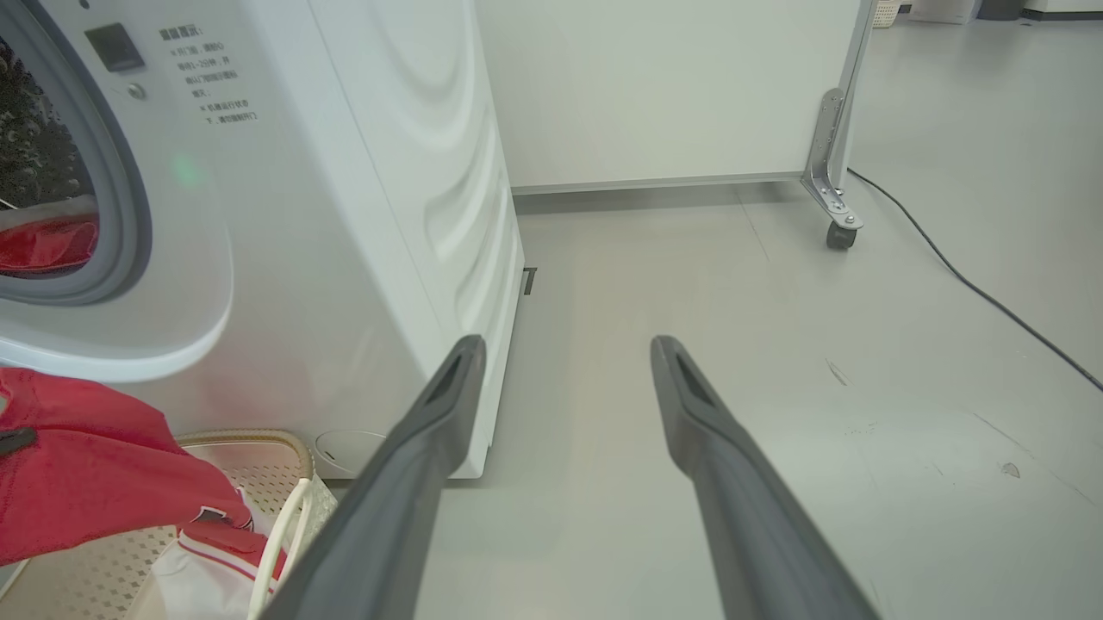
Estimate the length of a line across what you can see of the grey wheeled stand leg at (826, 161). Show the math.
True span ≈ 25.3 cm
Edge pixels: (819, 112), (839, 249)
Span in the image = √((839 - 819)² + (249 - 112)²) = 138 px
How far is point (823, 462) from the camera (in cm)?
46.6
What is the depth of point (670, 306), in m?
0.684
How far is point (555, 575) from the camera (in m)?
0.417
